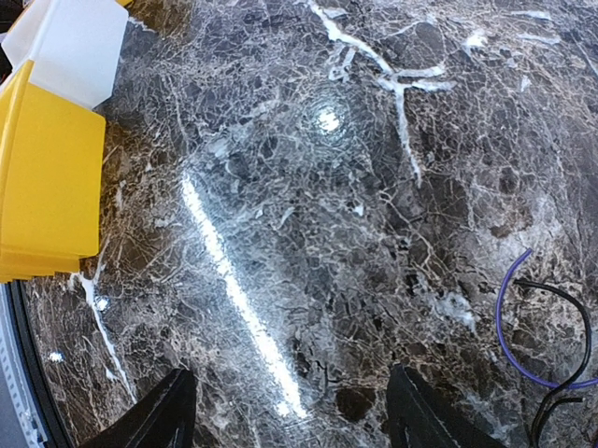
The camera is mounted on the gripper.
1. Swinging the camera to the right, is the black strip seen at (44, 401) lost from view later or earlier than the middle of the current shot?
Earlier.
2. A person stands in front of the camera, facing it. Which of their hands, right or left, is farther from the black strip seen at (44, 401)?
Left.
